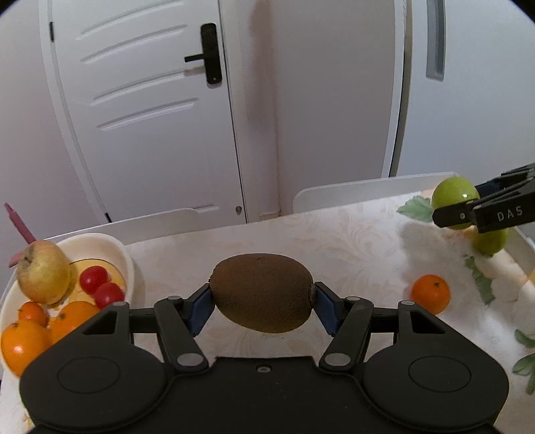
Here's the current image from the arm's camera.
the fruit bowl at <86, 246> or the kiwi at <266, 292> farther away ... fruit bowl
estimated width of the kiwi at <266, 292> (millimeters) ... 57
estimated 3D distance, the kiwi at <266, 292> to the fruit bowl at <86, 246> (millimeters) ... 251
